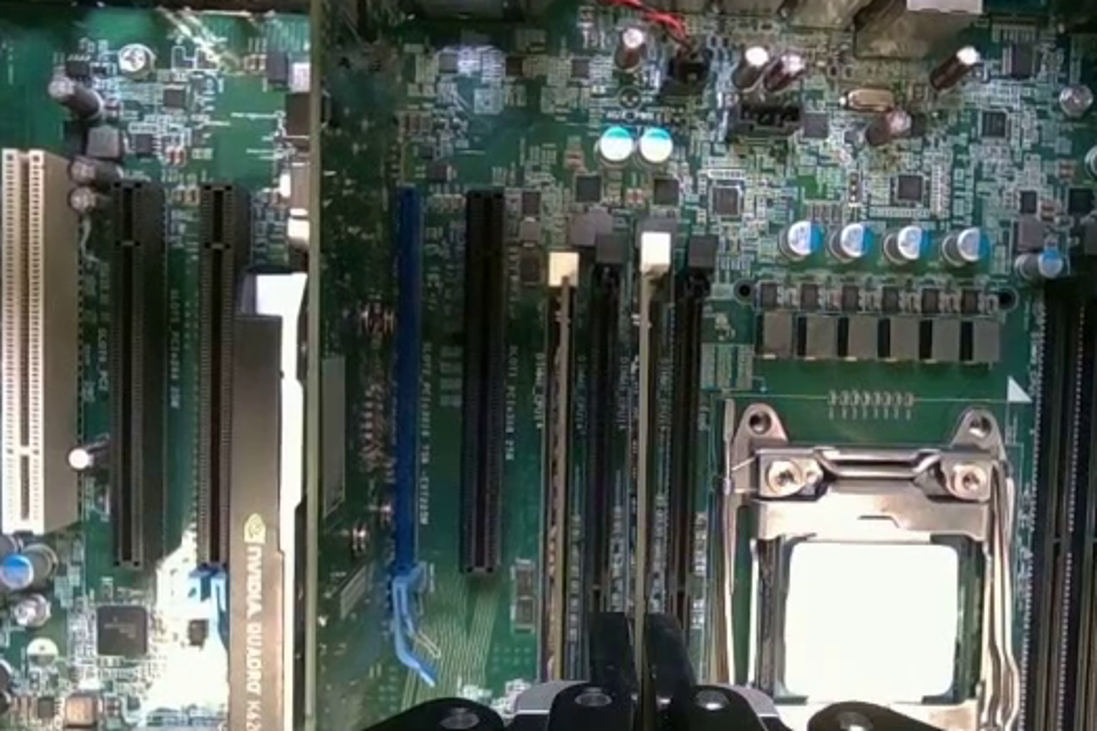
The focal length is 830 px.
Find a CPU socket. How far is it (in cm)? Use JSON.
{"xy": [866, 598], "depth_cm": 19.9}
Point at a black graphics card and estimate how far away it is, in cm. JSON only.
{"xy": [264, 546], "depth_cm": 13.0}
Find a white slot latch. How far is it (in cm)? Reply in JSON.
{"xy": [655, 255], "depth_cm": 18.1}
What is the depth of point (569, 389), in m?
0.198
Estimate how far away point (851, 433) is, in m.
0.203
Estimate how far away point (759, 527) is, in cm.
19.7
